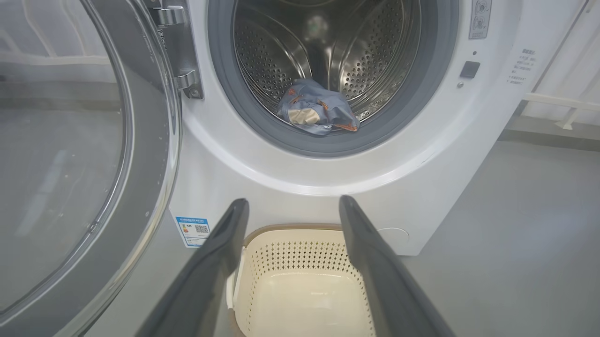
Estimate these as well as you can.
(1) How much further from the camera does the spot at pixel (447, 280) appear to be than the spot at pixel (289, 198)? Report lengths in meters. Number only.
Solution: 0.094
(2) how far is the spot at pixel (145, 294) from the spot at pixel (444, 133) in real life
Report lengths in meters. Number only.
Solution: 0.655
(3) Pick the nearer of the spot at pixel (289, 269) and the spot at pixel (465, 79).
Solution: spot at pixel (465, 79)
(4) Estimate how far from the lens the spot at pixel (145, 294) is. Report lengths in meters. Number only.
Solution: 0.468
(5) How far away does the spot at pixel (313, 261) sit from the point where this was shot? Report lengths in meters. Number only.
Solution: 0.527
